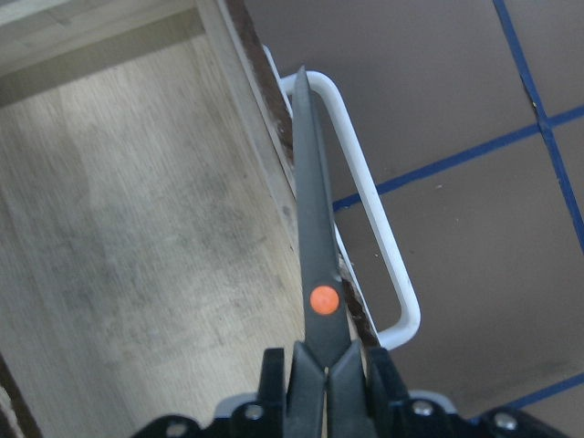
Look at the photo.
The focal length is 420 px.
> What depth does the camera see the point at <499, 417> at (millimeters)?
105 mm from the camera.
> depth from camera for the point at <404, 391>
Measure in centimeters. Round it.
Close to 12 cm.
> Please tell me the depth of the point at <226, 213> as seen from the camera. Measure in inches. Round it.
11 in or so.
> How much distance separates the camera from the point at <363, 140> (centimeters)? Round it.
About 39 cm.
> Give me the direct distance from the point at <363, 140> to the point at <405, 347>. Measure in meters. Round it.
Looks like 0.20 m.
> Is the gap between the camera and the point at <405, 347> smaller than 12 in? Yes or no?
no
